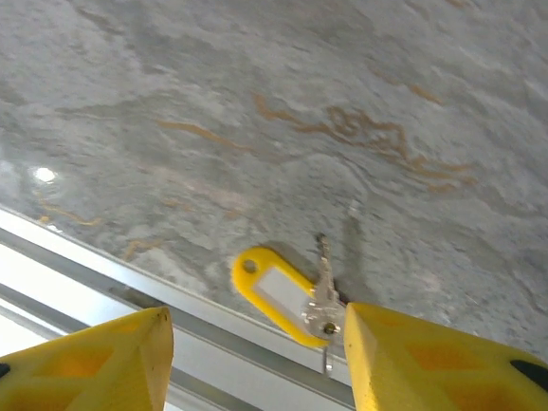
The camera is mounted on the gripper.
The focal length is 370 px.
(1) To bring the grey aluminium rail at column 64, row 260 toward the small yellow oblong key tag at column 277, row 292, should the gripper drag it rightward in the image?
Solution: yes
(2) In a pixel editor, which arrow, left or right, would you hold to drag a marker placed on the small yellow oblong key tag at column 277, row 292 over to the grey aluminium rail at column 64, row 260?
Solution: left
